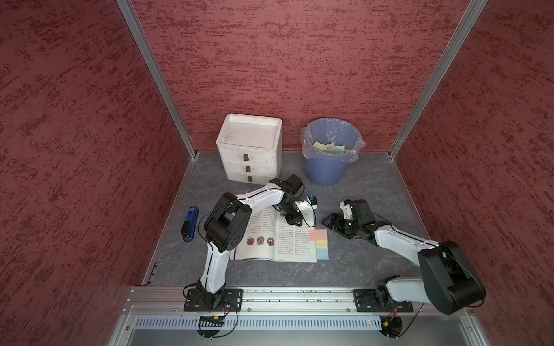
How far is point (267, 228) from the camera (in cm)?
88.4
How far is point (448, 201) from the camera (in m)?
0.855
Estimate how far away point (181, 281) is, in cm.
79.6
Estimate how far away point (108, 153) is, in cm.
66.4
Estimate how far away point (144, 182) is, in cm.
84.4
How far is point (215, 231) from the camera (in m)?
0.537
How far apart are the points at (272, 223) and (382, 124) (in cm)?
77.8
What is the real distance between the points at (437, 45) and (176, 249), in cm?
133.9
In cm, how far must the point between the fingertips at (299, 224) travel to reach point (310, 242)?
8.7
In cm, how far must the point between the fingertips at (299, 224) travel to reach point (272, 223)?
11.9
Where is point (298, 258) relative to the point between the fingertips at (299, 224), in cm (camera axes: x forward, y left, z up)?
-5.5, 1.0, -12.7
